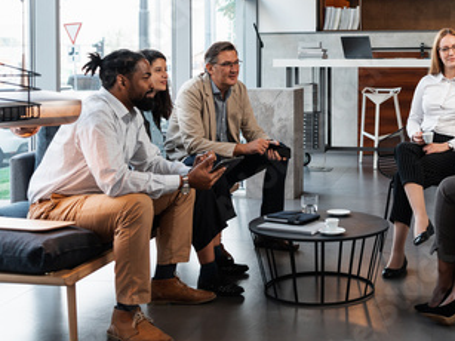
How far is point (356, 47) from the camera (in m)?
7.875
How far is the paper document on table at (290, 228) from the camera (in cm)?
331.4
